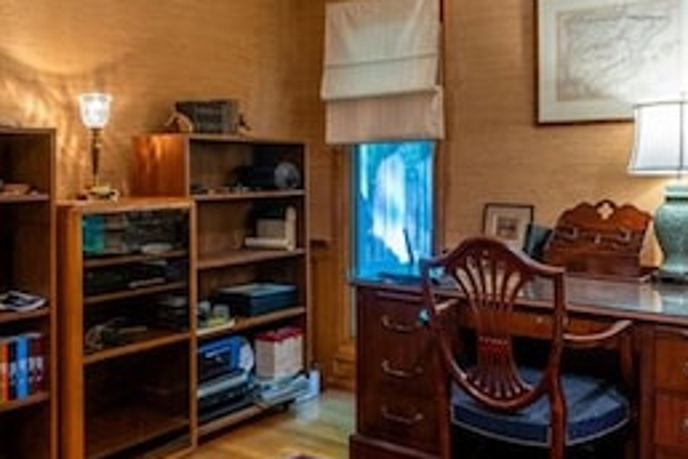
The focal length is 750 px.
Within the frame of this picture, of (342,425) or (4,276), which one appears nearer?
(4,276)

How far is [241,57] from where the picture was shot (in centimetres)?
410

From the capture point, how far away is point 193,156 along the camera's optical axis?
12.6 feet

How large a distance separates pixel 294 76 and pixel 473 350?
7.11 ft

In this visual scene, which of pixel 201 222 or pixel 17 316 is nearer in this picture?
pixel 17 316

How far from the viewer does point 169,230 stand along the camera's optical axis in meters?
3.28

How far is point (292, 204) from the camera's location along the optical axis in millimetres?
4042

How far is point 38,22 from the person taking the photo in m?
3.15

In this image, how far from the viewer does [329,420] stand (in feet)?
12.5

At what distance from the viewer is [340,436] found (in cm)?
357

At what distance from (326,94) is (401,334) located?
169cm

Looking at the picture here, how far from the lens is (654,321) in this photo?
93.0 inches

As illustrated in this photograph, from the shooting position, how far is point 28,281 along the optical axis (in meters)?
2.90

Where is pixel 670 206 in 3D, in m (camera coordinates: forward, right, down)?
(2.89, 1.28, -0.09)

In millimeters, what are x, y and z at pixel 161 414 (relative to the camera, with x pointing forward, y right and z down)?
(3352, -796, 800)

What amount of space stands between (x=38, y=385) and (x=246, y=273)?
1482mm

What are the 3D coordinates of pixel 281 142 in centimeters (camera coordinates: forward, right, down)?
(389, -33, -46)

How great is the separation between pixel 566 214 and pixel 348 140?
1.35 metres

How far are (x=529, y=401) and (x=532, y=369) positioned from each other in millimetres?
628

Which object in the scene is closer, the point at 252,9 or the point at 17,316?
the point at 17,316

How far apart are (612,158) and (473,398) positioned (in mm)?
1468
